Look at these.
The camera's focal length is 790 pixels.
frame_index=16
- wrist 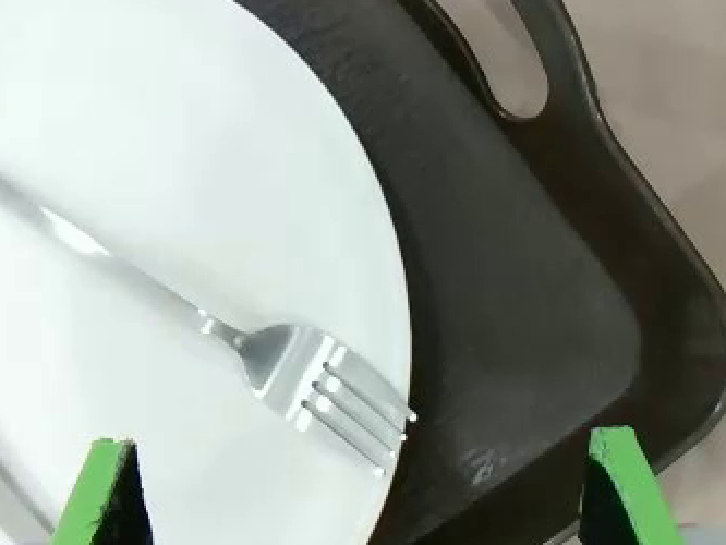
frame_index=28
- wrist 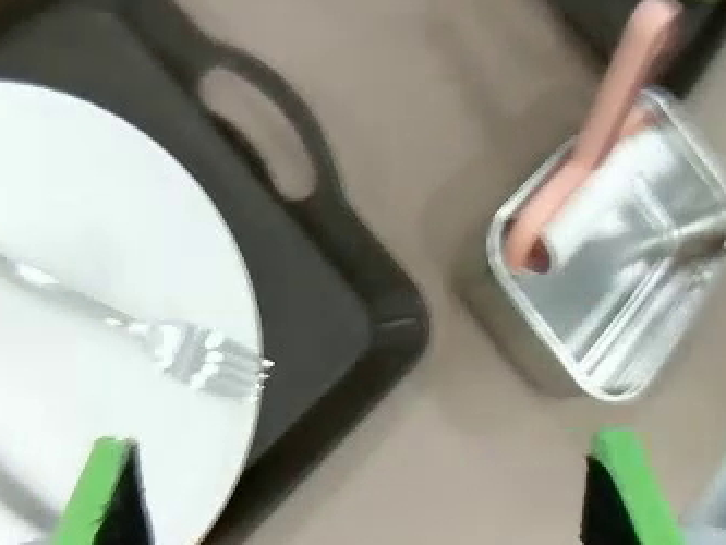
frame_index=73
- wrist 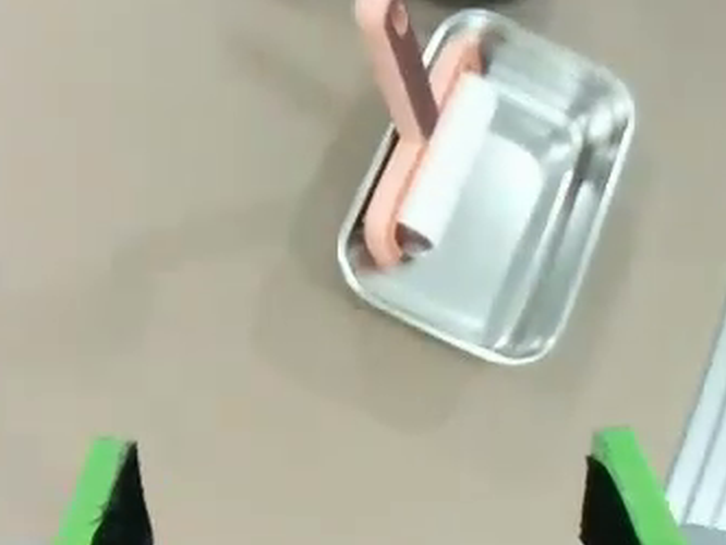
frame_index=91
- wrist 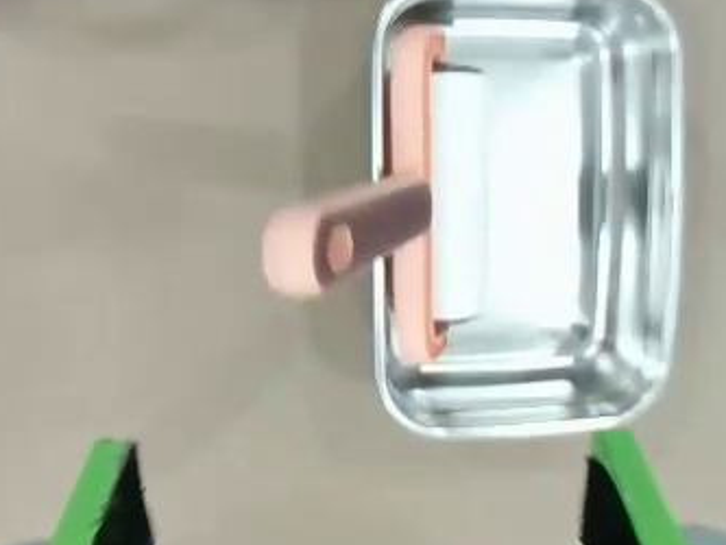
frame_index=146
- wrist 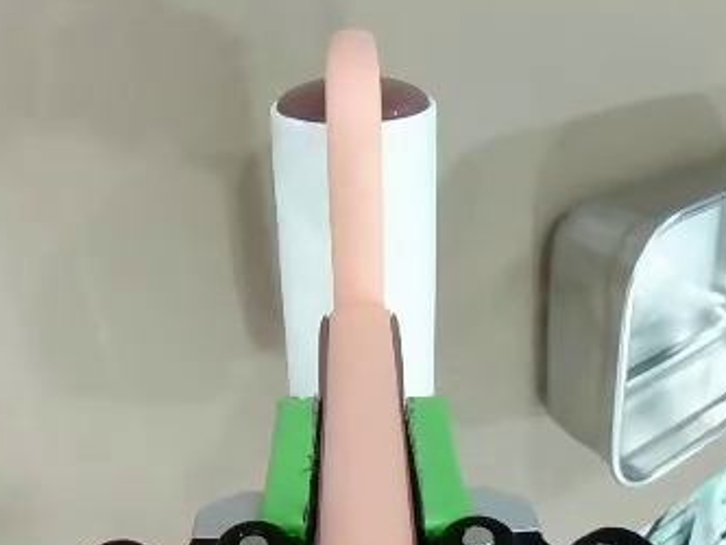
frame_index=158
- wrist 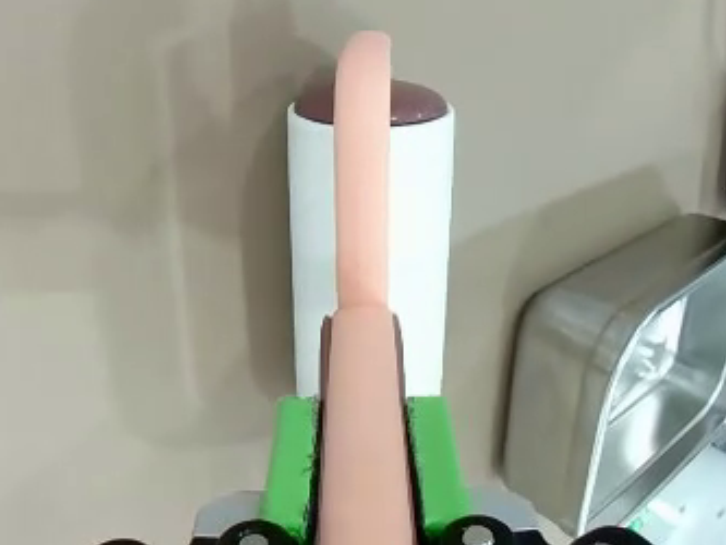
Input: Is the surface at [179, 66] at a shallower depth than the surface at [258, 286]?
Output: yes
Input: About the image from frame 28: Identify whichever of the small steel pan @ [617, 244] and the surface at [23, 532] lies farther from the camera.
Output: Of the pair the small steel pan @ [617, 244] and the surface at [23, 532], the one farther out is the small steel pan @ [617, 244].
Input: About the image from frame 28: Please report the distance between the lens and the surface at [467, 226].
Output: The z-distance from the camera to the surface at [467, 226] is 46.0 cm.
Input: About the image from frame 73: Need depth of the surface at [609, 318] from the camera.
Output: Seen from the camera, the surface at [609, 318] lies at a depth of 47.1 cm.
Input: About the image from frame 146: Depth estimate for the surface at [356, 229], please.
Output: The depth at the surface at [356, 229] is 16.3 cm.
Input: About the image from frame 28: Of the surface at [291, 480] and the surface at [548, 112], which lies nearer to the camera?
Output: Measured from the camera, the closer of the surface at [291, 480] and the surface at [548, 112] is the surface at [291, 480].
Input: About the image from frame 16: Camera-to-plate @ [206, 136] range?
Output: The plate @ [206, 136] is at a depth of 23.0 cm.
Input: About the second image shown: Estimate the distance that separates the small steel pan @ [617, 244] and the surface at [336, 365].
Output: The small steel pan @ [617, 244] and the surface at [336, 365] are 21.5 cm apart.
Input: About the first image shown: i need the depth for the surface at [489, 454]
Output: From where the picture was taken, the surface at [489, 454] is about 23.5 cm away.
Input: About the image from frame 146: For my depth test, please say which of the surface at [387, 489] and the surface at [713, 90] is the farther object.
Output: Between the surface at [387, 489] and the surface at [713, 90], the object deeper in the scene is the surface at [713, 90].
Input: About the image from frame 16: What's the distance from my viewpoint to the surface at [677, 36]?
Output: The surface at [677, 36] lies at roughly 23.6 cm from the camera.
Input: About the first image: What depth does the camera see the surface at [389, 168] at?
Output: The range from the camera to the surface at [389, 168] is 24.4 cm.
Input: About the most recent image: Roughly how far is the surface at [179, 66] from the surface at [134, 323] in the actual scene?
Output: As the crow flies, the surface at [179, 66] to the surface at [134, 323] is 6.8 cm.
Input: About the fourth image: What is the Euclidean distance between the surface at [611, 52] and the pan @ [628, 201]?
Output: distance from the surface at [611, 52] to the pan @ [628, 201] is roughly 6.9 cm
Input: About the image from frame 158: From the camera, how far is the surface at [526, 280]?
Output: The image puts the surface at [526, 280] at a depth of 32.6 cm.
